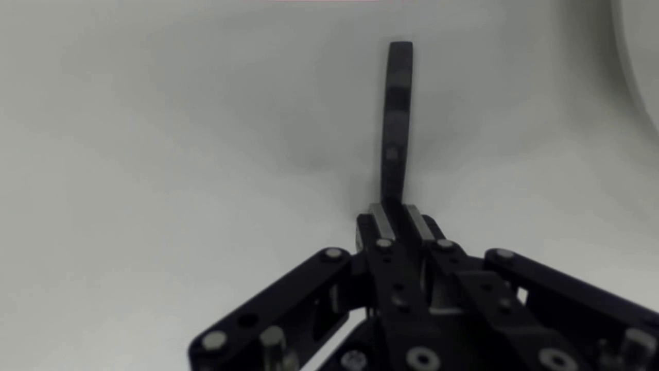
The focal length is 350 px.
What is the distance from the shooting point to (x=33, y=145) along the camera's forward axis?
163 millimetres

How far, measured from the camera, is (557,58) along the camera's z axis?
0.504 ft

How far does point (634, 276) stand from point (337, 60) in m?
0.182

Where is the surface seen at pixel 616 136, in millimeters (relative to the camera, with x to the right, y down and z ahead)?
(133, -22, 161)

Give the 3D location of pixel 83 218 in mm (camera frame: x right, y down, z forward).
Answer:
(-117, 16, 172)

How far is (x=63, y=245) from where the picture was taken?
0.175m

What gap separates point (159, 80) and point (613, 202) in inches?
8.60

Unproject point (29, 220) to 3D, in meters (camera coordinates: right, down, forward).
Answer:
(-0.144, 0.017, 0.172)

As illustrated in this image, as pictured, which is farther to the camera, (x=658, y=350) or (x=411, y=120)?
(x=411, y=120)

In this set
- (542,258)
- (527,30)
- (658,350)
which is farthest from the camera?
(542,258)

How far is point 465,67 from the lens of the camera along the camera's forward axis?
15.5cm

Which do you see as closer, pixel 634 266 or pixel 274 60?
pixel 274 60

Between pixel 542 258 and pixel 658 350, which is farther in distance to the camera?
pixel 542 258

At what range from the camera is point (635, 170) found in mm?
165

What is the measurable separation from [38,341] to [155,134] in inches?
5.23

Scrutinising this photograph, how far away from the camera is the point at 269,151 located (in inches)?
6.43

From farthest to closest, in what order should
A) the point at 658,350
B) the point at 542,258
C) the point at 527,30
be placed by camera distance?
the point at 542,258
the point at 527,30
the point at 658,350

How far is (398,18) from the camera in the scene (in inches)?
5.91

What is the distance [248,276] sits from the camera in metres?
0.178

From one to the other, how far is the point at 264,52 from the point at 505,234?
0.466 feet

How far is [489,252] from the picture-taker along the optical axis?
0.402 ft

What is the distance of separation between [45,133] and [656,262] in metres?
0.300

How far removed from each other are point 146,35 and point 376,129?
108mm
